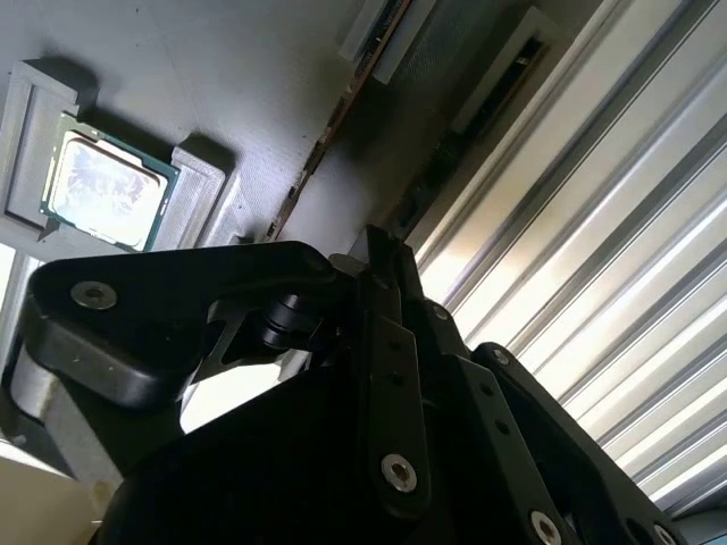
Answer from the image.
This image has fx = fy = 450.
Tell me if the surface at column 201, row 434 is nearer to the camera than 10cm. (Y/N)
Y

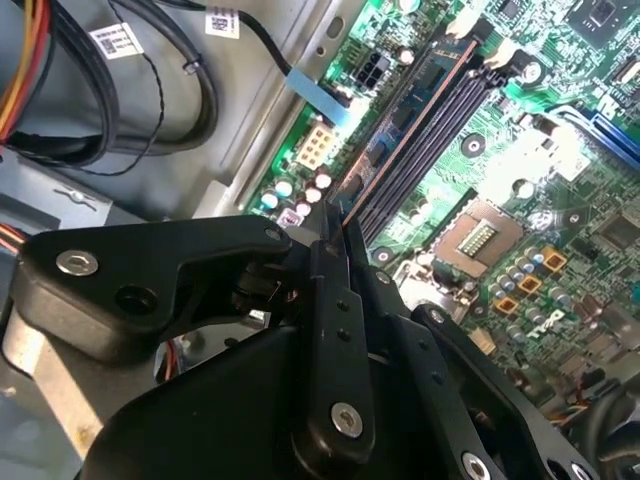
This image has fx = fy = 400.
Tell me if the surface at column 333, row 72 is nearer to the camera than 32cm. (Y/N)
Y

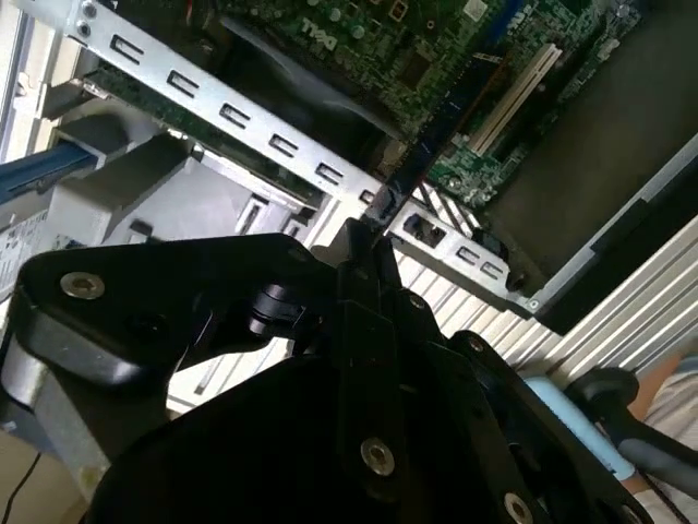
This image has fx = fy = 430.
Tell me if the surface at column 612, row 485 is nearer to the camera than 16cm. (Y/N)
Y

